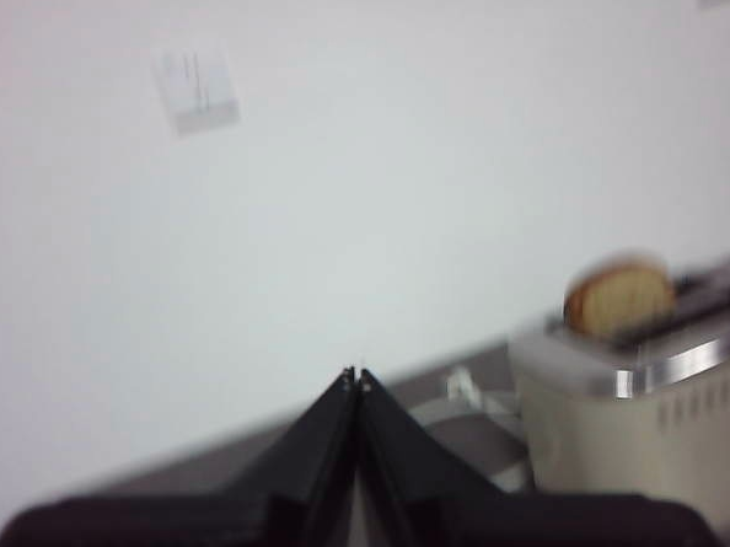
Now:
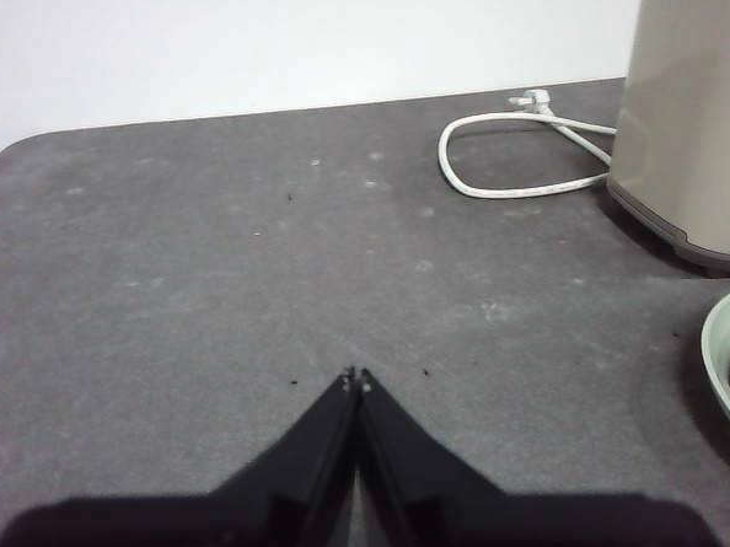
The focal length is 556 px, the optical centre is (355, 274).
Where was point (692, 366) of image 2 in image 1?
out of view
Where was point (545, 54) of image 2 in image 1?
[456, 331]
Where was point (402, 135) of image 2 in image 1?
hidden
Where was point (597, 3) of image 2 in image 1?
[483, 286]
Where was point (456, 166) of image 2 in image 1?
hidden
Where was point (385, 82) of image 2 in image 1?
hidden
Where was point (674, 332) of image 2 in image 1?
out of view
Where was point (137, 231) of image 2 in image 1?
out of view
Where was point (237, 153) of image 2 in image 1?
hidden
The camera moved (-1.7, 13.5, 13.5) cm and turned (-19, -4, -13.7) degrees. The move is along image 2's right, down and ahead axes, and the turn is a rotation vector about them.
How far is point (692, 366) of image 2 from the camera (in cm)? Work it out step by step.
In image 1: out of view, so can't triangulate
Estimated depth ≈ 30.0 cm
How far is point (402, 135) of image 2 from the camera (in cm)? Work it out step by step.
In image 1: hidden, so can't triangulate
Estimated depth ≈ 63.5 cm
